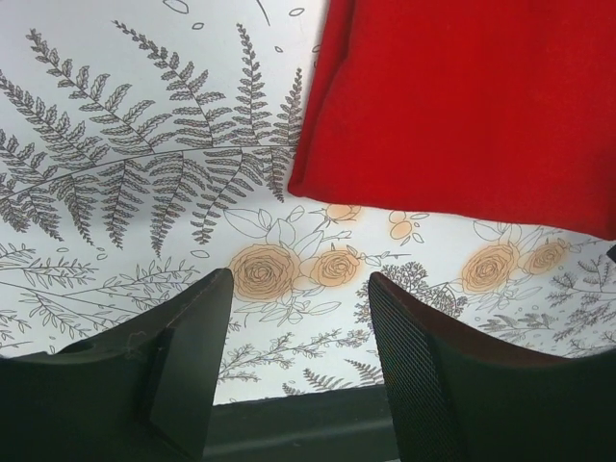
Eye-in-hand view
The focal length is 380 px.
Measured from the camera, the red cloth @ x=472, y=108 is 17.1 cm away.
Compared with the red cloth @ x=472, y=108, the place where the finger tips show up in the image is lower.
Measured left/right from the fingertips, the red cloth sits 7.9 cm to the right.
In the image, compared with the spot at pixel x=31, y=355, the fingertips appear higher.
